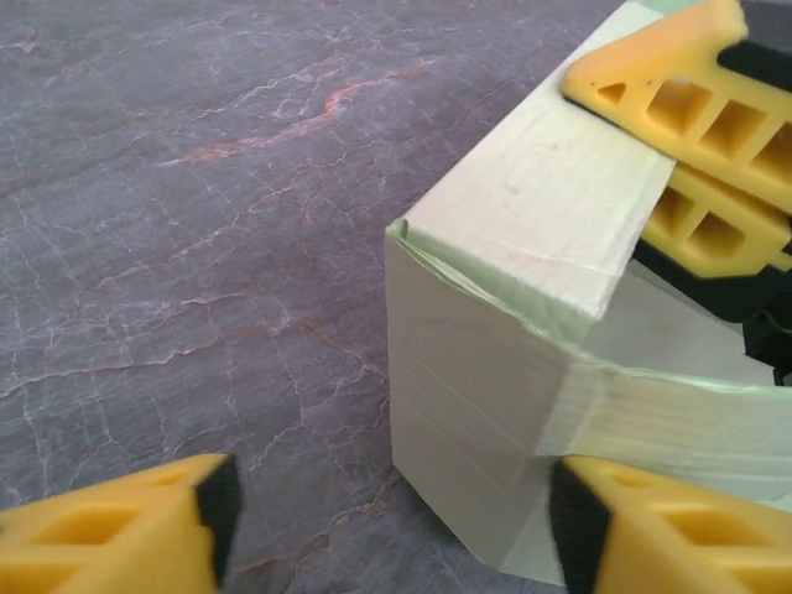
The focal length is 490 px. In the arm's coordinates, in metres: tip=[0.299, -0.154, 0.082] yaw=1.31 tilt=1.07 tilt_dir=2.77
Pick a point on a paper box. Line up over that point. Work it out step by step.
Paper box: at (495, 371)
Going straight down, the gripper lands at: (354, 539)
Offset right in the image ≈ 0.015 m
Offset up in the image ≈ 0.013 m
Image right, in the arm's axes = (cos(yaw), sin(yaw)) = (cos(1.31), sin(1.31)) = (0.258, 0.966)
Image up, in the arm's axes = (-sin(yaw), cos(yaw)) = (-0.966, 0.258)
Move = offset right × image right + offset up × image up = 0.015 × (0.258, 0.966) + 0.013 × (-0.966, 0.258) = (-0.009, 0.018) m
Target = tip + move = (0.299, -0.154) + (-0.009, 0.018) = (0.290, -0.136) m
Distance to move = √((-0.009)² + 0.018²) = 0.02012 m
Lined up before moving (within 0.02 m)? 0.02012 ≥ 0.02, so no
